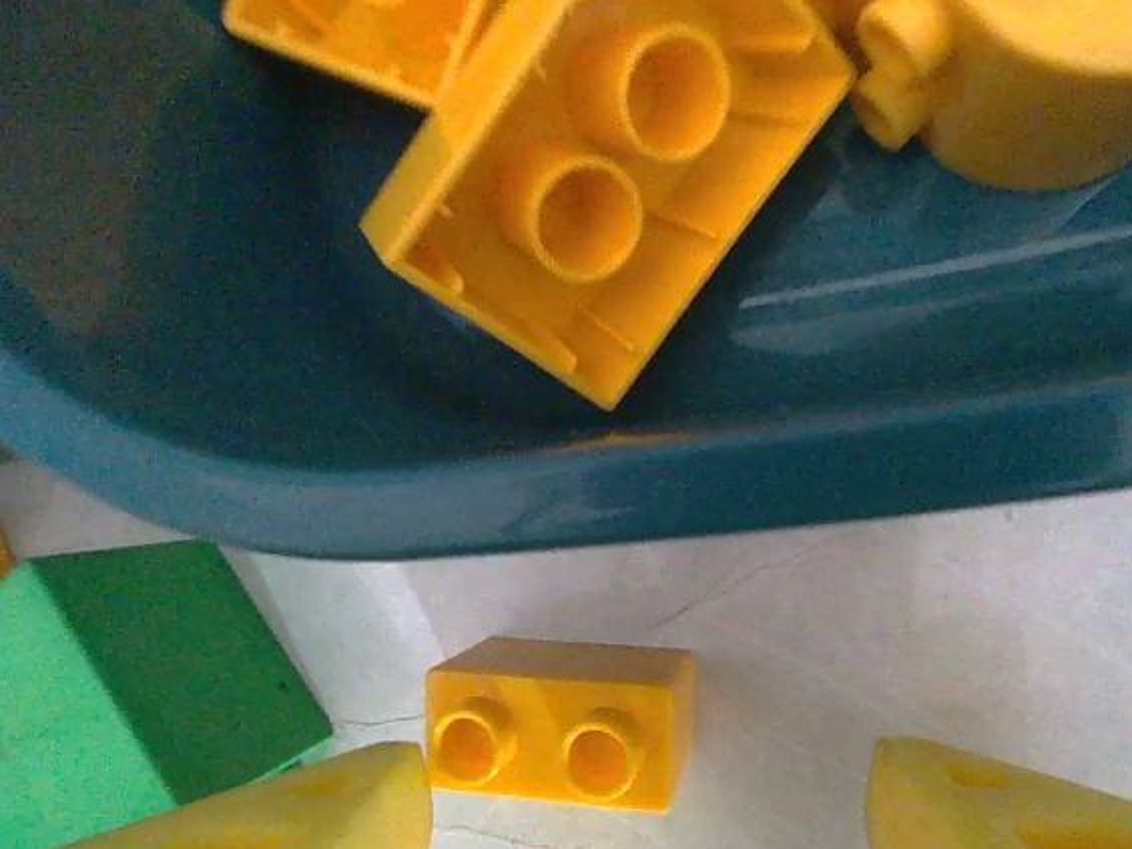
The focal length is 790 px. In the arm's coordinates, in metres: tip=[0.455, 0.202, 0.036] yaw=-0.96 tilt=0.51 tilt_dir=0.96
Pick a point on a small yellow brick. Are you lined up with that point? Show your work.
Small yellow brick: pixel (562, 723)
Going straight down, the gripper lands at: (646, 779)
Offset right in the picture: about -0.010 m
Offset up in the picture: about 0.006 m
Picture right, in the arm's axes = (cos(yaw), sin(yaw)) = (cos(-0.96), sin(-0.96)) = (0.574, -0.819)
Picture up, in the arm's axes = (-sin(yaw), cos(yaw)) = (0.819, 0.574)
Move = offset right * picture right + offset up * picture up = -0.010 * (0.574, -0.819) + 0.006 * (0.819, 0.574) = (-0.001, 0.012) m
Goal = tip + move = (0.455, 0.202) + (-0.001, 0.012) = (0.454, 0.214) m
Distance to move = sqrt((-0.001)^2 + 0.012^2) = 0.012 m
Lined up (within 0.02 m)? 0.012 < 0.02, so yes
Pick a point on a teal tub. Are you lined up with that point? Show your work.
Teal tub: pixel (803, 442)
Going straight down, the gripper lands at: (646, 779)
Offset right in the picture: about 0.019 m
Offset up in the picture: about 0.036 m
Picture right, in the arm's axes = (cos(yaw), sin(yaw)) = (cos(-0.96), sin(-0.96)) = (0.574, -0.819)
Picture up, in the arm's axes = (-sin(yaw), cos(yaw)) = (0.819, 0.574)
Move = offset right * picture right + offset up * picture up = 0.019 * (0.574, -0.819) + 0.036 * (0.819, 0.574) = (0.040, 0.005) m
Goal = tip + move = (0.455, 0.202) + (0.040, 0.005) = (0.495, 0.207) m
Distance to move = sqrt(0.040^2 + 0.005^2) = 0.040 m
Lined up (within 0.02 m)? 0.040 >= 0.02, so no
